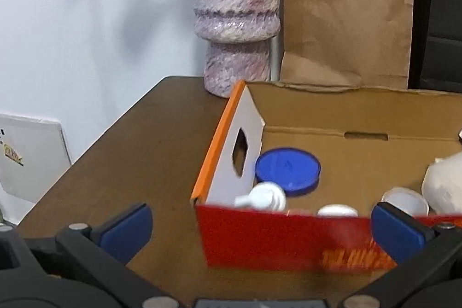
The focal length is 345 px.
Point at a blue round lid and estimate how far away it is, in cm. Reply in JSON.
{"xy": [287, 169], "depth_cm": 34.2}
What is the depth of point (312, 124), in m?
0.43
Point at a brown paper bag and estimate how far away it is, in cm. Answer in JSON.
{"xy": [345, 11], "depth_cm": 48.6}
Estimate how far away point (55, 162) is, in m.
0.83
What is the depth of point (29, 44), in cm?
68.3
